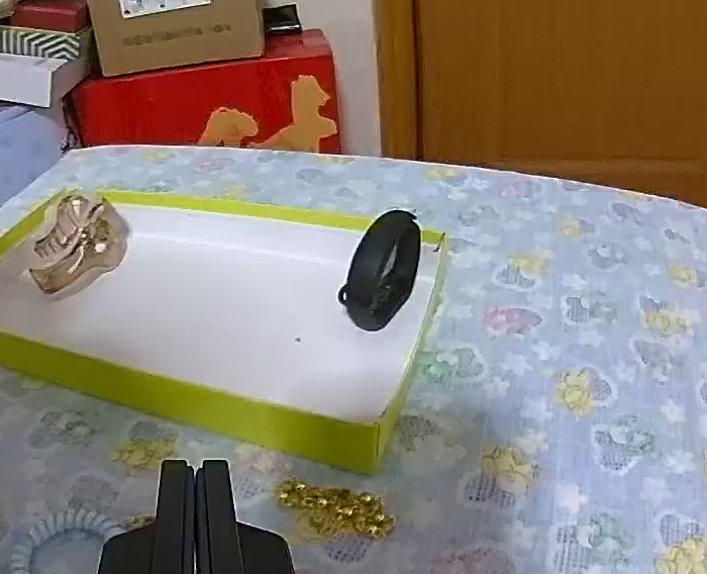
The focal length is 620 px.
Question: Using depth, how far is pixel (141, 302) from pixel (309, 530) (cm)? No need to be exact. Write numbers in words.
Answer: Eighteen centimetres

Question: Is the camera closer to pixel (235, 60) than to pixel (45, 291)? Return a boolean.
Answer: False

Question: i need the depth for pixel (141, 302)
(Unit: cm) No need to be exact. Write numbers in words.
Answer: Thirty-five centimetres

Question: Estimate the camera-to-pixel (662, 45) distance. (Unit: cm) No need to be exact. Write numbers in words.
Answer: One hundred two centimetres

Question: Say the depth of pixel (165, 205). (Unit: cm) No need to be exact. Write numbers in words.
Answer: Forty centimetres

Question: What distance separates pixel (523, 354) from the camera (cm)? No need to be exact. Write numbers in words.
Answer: Thirty-two centimetres

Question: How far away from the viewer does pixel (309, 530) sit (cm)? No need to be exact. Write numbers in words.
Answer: Twenty-four centimetres

